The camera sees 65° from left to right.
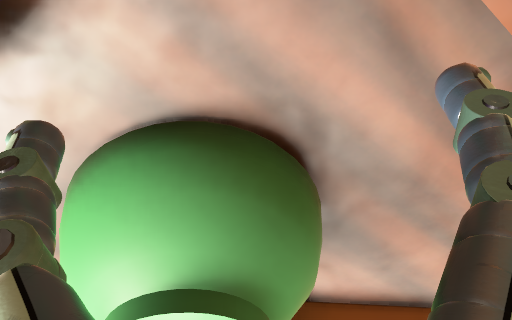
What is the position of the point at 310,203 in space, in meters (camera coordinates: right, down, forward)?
(0.021, 0.017, 0.157)

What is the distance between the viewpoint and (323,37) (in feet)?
0.439

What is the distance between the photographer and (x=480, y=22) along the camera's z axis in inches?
5.26

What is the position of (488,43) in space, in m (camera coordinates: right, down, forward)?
(0.080, -0.040, 0.139)

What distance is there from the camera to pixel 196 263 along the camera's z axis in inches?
4.95

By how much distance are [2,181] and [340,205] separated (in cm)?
14.4

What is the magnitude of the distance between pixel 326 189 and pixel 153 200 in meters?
0.082

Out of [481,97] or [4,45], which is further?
[4,45]

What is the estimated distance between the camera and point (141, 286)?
0.412ft

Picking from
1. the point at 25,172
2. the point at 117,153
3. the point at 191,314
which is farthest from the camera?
the point at 117,153

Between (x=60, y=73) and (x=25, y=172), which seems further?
(x=60, y=73)

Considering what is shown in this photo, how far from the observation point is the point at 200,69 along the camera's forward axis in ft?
0.455

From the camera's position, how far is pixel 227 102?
0.148 m

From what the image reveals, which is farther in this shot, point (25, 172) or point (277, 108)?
point (277, 108)

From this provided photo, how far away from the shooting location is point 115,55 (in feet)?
0.439

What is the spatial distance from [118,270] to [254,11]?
0.093 metres

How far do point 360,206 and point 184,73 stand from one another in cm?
10.2

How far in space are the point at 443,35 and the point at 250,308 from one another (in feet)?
0.366

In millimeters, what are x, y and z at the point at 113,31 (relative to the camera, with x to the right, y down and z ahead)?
(-46, -41, 128)

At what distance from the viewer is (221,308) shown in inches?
4.83

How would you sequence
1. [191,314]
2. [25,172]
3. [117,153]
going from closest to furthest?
1. [25,172]
2. [191,314]
3. [117,153]

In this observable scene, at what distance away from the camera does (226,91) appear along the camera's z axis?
5.70 inches

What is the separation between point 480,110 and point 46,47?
0.415ft
